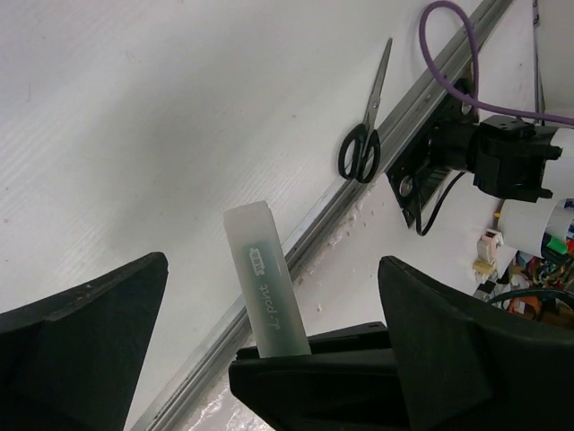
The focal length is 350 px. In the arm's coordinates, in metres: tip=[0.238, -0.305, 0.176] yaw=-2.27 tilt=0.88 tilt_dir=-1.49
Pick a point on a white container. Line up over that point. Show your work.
White container: at (260, 260)
Spot straight below the gripper: (256, 253)
Error right in the picture ≈ 0.000 m
Error up in the picture ≈ -0.004 m
Picture right, in the arm's axes = (cos(yaw), sin(yaw)) = (cos(-2.27), sin(-2.27)) = (-0.644, -0.765)
Picture up, in the arm's axes = (-sin(yaw), cos(yaw)) = (0.765, -0.644)
Move = error right × picture right + error up × picture up = 0.000 × (-0.644, -0.765) + (-0.004) × (0.765, -0.644) = (-0.003, 0.003) m
Target = tip + move = (0.238, -0.305) + (-0.003, 0.003) = (0.235, -0.302) m
Distance to move = √((-0.003)² + 0.003²) = 0.004 m
Lined up already (within 0.02 m)? 0.004 < 0.02, so yes
